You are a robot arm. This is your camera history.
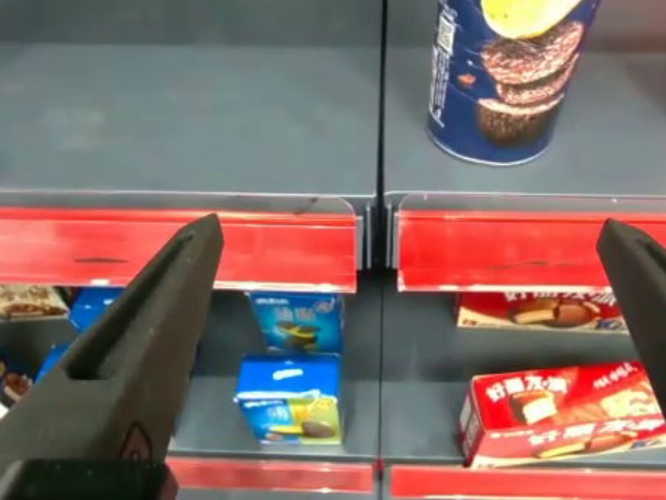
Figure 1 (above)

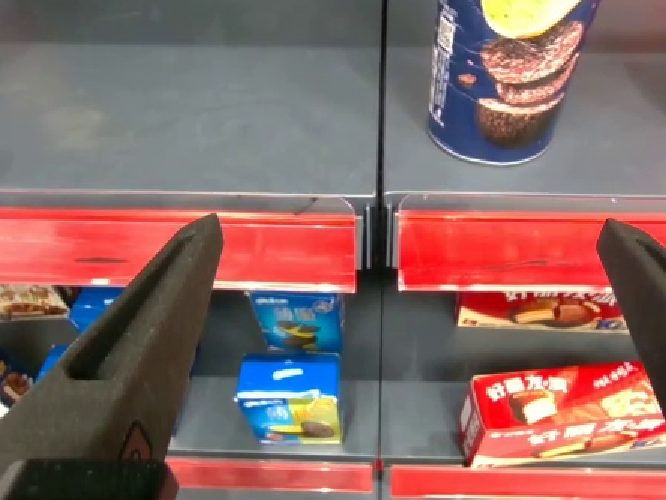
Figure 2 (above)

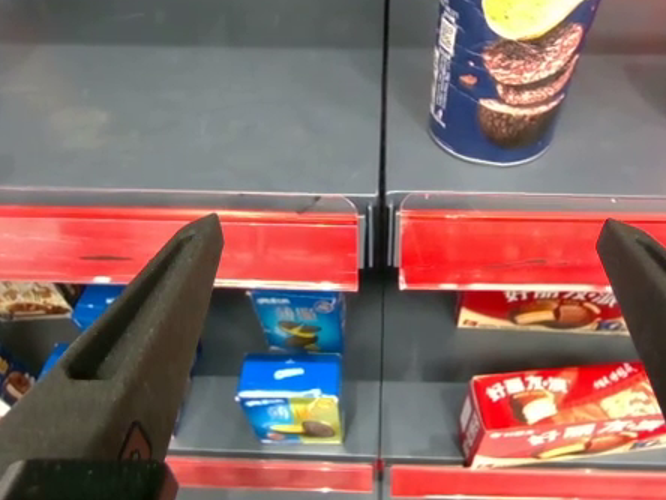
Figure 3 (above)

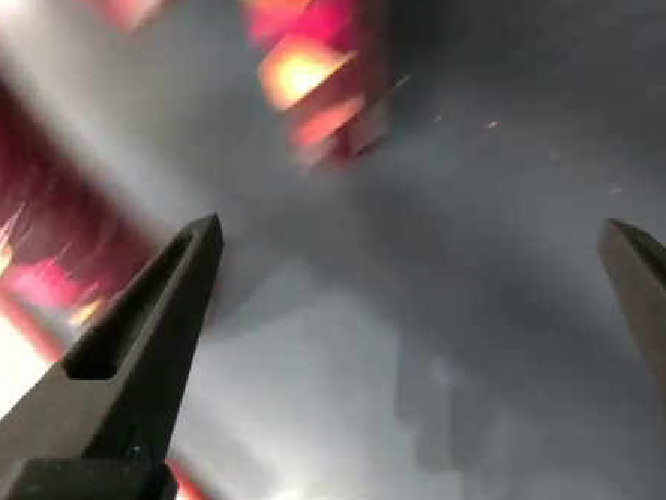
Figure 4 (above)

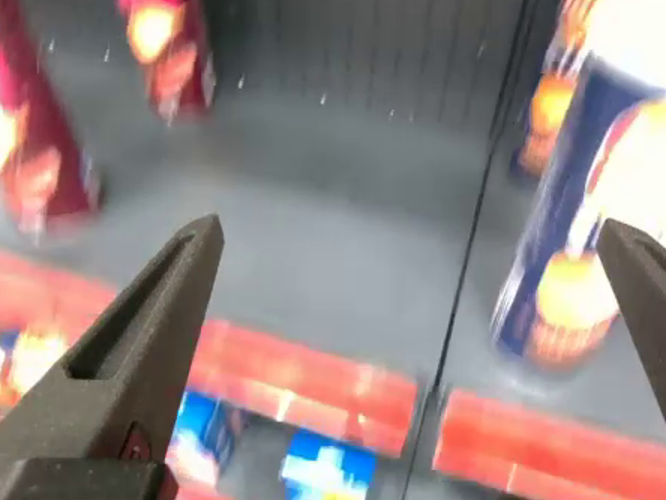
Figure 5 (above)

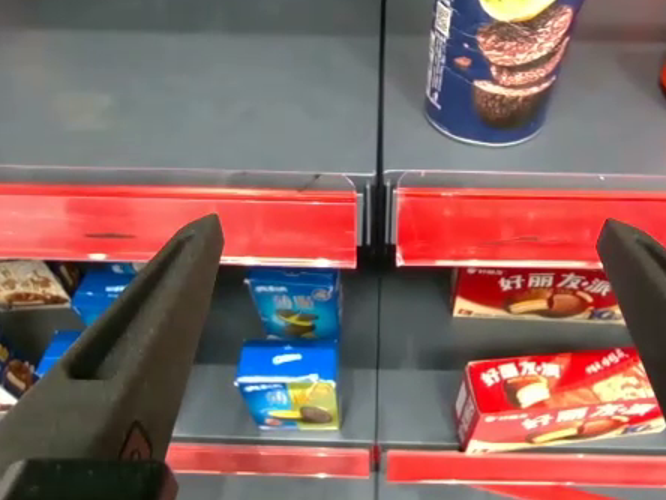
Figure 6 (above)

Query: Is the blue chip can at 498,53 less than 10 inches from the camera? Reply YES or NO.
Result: YES.
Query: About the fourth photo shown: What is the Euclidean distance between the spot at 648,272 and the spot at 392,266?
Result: 10.0 inches.
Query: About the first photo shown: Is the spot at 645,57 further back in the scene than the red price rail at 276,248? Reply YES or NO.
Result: YES.
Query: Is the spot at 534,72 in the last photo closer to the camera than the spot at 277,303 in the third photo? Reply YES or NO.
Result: YES.
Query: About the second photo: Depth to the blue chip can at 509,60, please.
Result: 7.7 inches.
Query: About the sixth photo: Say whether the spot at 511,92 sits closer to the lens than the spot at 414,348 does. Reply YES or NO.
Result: YES.
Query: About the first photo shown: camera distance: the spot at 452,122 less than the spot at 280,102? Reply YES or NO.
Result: YES.
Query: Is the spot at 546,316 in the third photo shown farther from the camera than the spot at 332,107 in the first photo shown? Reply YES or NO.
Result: YES.
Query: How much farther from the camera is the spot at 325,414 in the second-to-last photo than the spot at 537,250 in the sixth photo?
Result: 1.9 inches.
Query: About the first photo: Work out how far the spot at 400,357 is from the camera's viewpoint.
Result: 23.4 inches.
